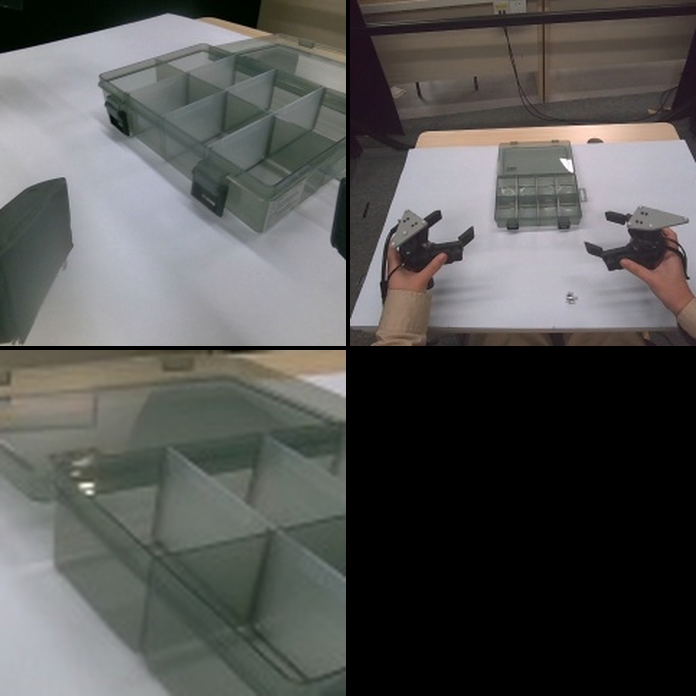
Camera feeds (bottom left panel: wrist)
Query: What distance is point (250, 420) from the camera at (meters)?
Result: 0.447 meters
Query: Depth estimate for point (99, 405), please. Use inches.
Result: 17.1 inches
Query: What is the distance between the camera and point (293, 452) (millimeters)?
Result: 316 millimeters
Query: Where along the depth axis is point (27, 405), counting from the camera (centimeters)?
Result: 41.7 centimeters
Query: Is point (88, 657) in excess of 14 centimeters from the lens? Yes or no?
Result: yes
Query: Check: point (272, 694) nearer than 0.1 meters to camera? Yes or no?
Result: no
